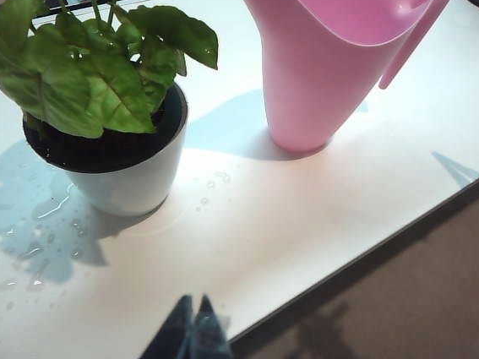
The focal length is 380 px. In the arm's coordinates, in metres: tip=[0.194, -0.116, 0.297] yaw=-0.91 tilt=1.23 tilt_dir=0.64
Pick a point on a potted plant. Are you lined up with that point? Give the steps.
Potted plant: pixel (101, 101)
Spot straight below the gripper: below the picture
Error right in the picture ~ -0.071 m
Error up in the picture ~ 0.149 m
Picture right, in the arm's axes = (cos(yaw), sin(yaw)) = (cos(-0.91), sin(-0.91)) = (0.614, -0.790)
Picture up, in the arm's axes = (-sin(yaw), cos(yaw)) = (0.790, 0.614)
Move = error right * picture right + error up * picture up = -0.071 * (0.614, -0.790) + 0.149 * (0.790, 0.614) = (0.074, 0.148) m
Target = tip + move = (0.194, -0.116) + (0.074, 0.148) = (0.268, 0.032) m
Length of the move = sqrt(0.074**2 + 0.148**2) = 0.165 m
Lined up (within 0.02 m)? 0.165 >= 0.02, so no
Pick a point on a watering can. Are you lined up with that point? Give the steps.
Watering can: pixel (330, 55)
Spot straight below the gripper: below the picture
Error right in the picture ~ 0.094 m
Error up in the picture ~ 0.248 m
Picture right, in the arm's axes = (cos(yaw), sin(yaw)) = (cos(-0.91), sin(-0.91)) = (0.614, -0.790)
Picture up, in the arm's axes = (-sin(yaw), cos(yaw)) = (0.790, 0.614)
Move = error right * picture right + error up * picture up = 0.094 * (0.614, -0.790) + 0.248 * (0.790, 0.614) = (0.254, 0.078) m
Target = tip + move = (0.194, -0.116) + (0.254, 0.078) = (0.448, -0.038) m
Length of the move = sqrt(0.254**2 + 0.078**2) = 0.266 m
Lined up (within 0.02 m)? 0.266 >= 0.02, so no
